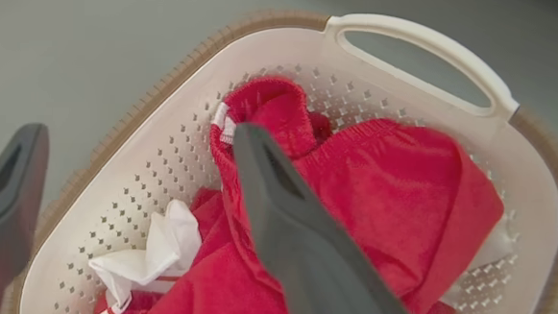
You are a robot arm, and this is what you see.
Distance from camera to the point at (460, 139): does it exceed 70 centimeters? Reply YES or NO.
NO

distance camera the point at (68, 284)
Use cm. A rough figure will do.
about 32 centimeters

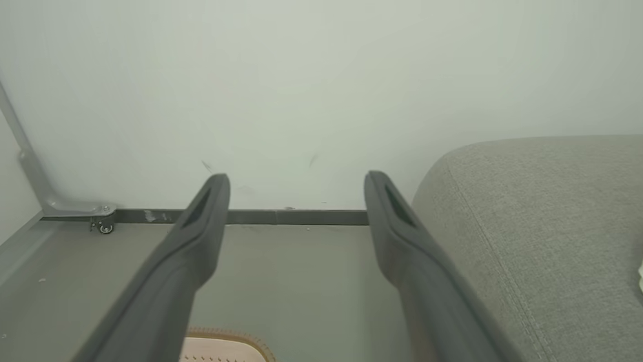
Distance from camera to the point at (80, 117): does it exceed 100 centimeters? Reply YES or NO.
NO

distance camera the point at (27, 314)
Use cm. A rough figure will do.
about 67 centimeters

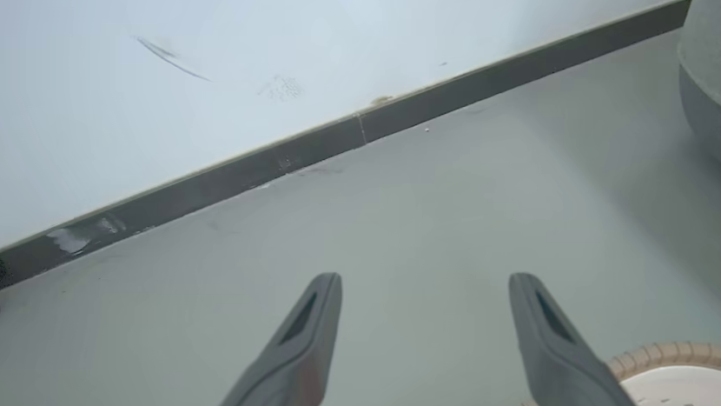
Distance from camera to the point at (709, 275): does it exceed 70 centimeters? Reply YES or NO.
NO

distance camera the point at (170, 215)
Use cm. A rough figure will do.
about 56 centimeters

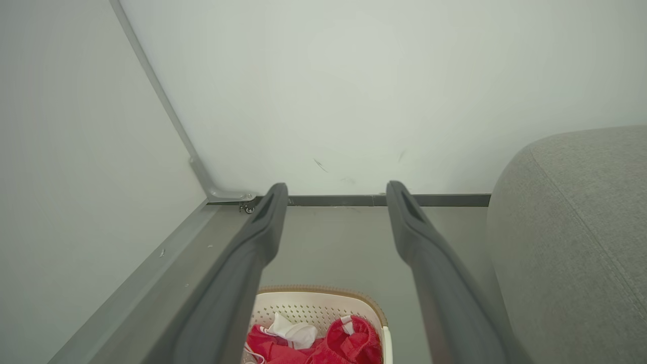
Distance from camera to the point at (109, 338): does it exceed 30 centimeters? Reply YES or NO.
YES

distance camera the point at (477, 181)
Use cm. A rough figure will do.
about 71 centimeters

